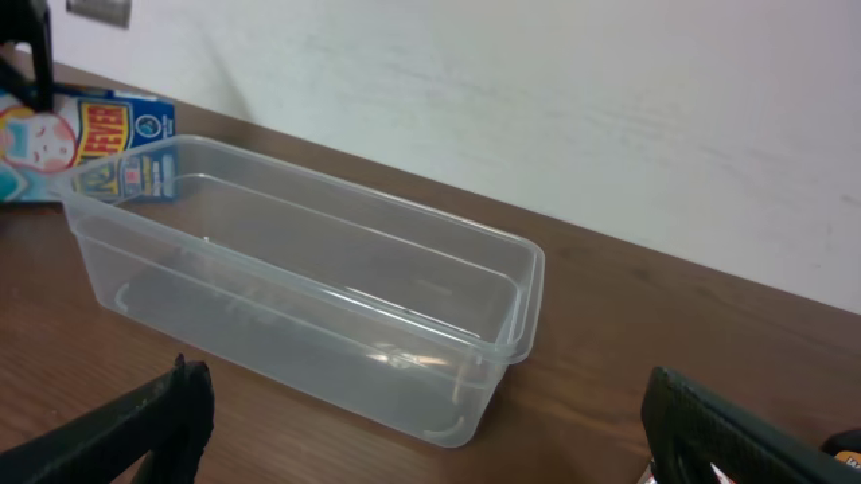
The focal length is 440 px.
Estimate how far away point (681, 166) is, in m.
0.521
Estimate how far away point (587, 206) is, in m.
0.583
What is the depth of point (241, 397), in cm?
27.9
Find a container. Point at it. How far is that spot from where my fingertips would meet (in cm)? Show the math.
Where the fingertips would meet: pixel (425, 400), depth: about 9.5 cm
Container: pixel (408, 344), depth: about 23.7 cm
Ahead = object depth - fingertip depth = 23.7 - 9.5 = 14.2 cm
Right of the fingertips: about -1.0 cm
Down from the fingertips: about 2.2 cm
Straight-line distance = sqrt(ahead^2 + right^2 + down^2) = sqrt(14.2^2 + (-1.0)^2 + 2.2^2) = 14.4 cm
